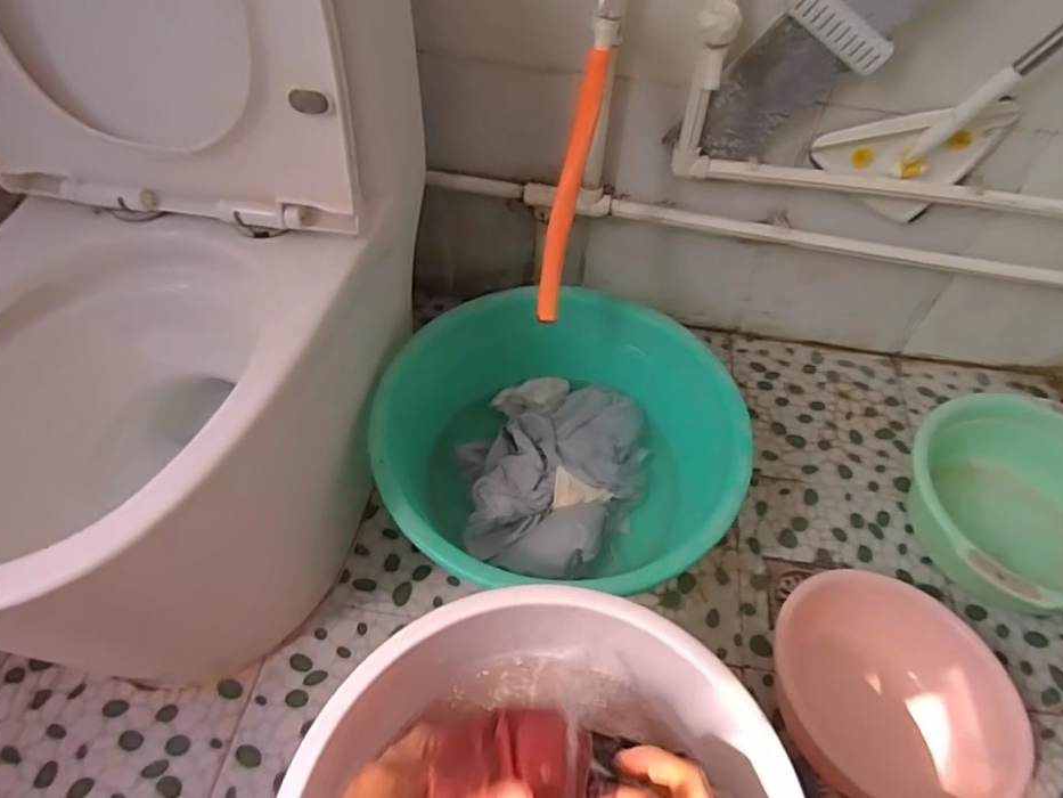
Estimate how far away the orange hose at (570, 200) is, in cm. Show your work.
Edge pixels: (599, 48), (540, 321)
Real span: about 33.6 cm
Apparent span = sqrt((599 - 540)^2 + (321 - 48)^2) = 279 px
Focal length: about 650 px
Distance from the camera = focal length * real span / apparent span = 650 * 33.6 / 279 = 78.3 cm
